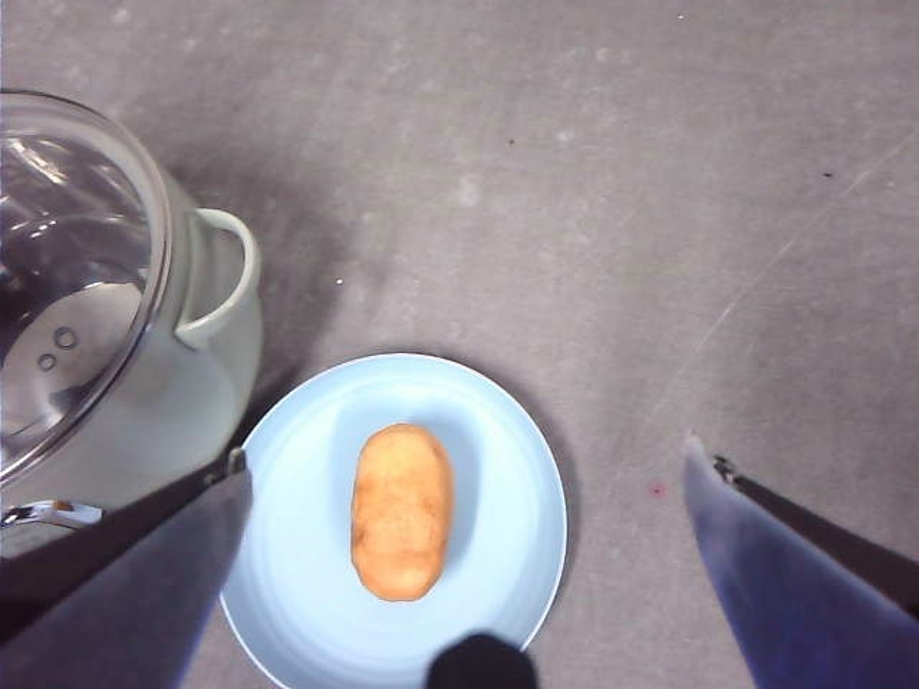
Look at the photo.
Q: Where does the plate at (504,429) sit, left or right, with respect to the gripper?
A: Right.
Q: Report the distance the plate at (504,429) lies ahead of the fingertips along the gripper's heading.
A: About 9 in.
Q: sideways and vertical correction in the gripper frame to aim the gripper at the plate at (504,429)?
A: 1 in to the right and 5 in down.
